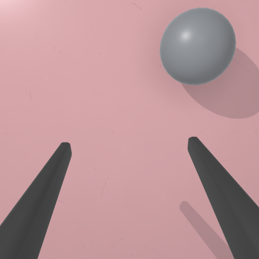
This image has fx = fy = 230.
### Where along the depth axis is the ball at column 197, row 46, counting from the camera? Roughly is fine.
18 centimeters.

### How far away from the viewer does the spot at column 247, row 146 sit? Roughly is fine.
26 centimeters.

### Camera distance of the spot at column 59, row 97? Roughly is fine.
26 centimeters.

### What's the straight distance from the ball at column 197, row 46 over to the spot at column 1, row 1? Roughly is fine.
21 centimeters.

